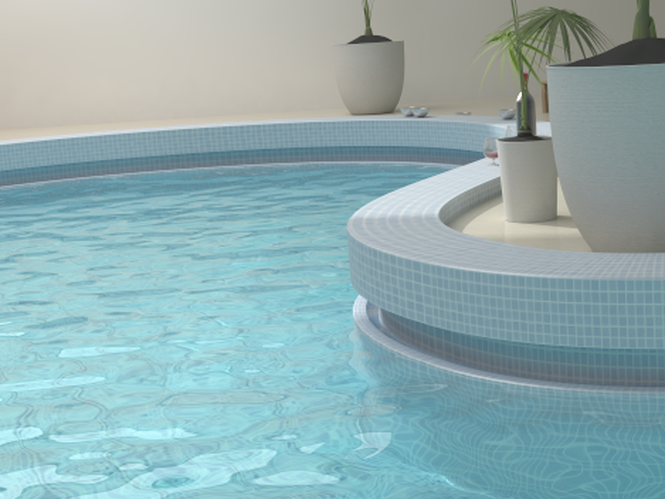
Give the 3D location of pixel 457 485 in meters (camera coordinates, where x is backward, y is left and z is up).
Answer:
(-2.96, -0.29, -0.55)

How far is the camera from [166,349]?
4.43 meters

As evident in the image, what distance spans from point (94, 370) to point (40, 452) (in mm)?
810

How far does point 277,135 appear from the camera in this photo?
1007 cm

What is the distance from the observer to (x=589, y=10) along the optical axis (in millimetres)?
12149

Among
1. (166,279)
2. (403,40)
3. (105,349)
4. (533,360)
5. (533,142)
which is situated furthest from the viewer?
(403,40)

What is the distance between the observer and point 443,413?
11.5 ft

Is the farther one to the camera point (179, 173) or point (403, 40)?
point (403, 40)

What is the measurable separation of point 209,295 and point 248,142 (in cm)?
496

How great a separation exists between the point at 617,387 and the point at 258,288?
6.93ft

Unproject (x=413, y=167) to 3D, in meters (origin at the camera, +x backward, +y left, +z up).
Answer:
(-9.27, -0.60, 0.60)

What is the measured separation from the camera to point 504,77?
1231 centimetres

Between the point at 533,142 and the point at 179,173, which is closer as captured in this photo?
the point at 533,142

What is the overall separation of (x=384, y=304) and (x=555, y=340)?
29.9 inches

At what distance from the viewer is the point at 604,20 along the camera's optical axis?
39.9 ft

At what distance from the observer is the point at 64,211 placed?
8.18 metres

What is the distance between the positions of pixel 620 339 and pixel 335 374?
92 cm

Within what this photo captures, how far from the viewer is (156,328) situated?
477cm

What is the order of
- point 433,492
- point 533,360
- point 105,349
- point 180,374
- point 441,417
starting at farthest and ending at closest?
point 105,349
point 180,374
point 533,360
point 441,417
point 433,492

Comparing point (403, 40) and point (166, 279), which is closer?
point (166, 279)

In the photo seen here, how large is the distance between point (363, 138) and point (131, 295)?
183 inches

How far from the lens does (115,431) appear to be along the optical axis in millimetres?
3559

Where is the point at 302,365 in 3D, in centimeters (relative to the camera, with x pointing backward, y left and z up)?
(-410, 10, -37)
